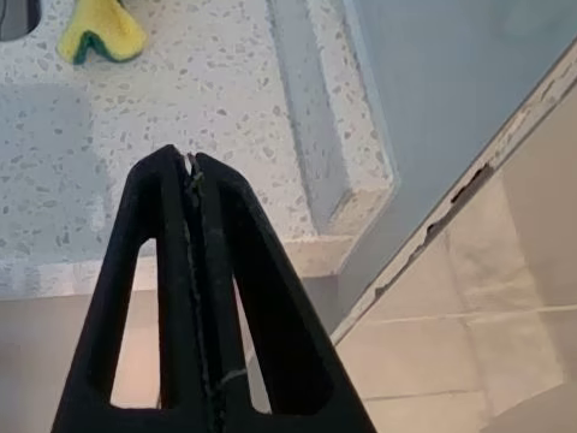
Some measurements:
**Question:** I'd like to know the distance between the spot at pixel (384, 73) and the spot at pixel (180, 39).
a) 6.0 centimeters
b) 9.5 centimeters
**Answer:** b)

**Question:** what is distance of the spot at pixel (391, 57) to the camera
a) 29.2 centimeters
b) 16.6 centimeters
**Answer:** a)

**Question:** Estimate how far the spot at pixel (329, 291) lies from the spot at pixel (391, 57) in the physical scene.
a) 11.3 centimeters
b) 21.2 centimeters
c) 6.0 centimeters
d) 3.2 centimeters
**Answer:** a)

